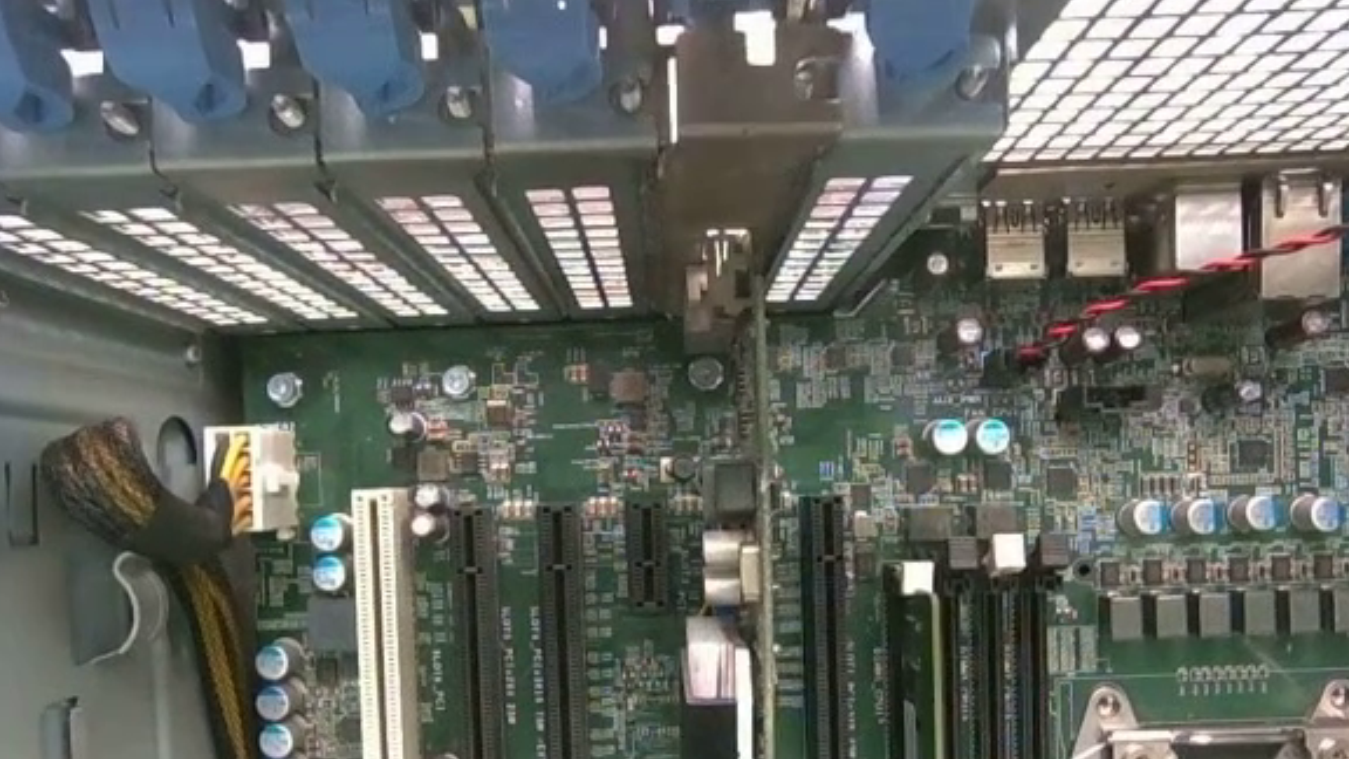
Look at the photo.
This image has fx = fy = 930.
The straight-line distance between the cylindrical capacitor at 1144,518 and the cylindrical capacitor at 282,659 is 200 millimetres.
